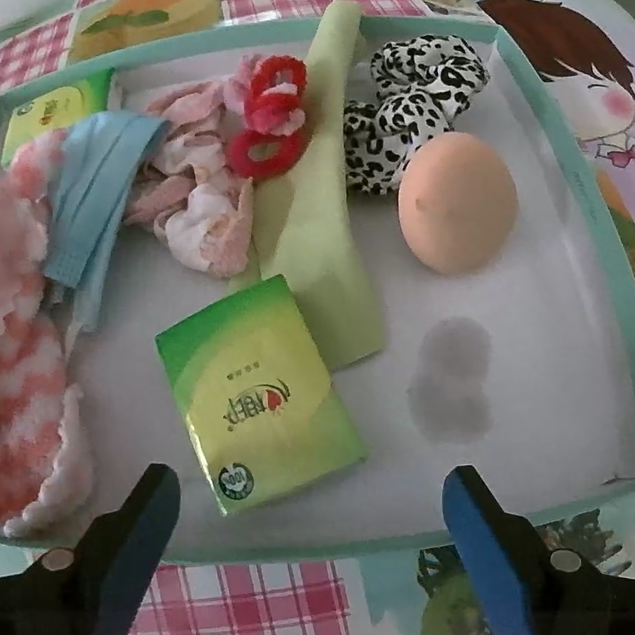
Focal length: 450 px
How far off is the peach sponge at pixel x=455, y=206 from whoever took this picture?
0.133 m.
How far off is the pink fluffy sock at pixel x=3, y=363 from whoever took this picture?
0.127 m.
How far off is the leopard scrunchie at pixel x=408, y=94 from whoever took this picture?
0.140 m.
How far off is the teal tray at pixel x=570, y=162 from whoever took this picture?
0.151 m.
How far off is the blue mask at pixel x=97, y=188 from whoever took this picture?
0.143 m.
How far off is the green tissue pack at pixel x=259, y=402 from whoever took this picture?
0.125 m.
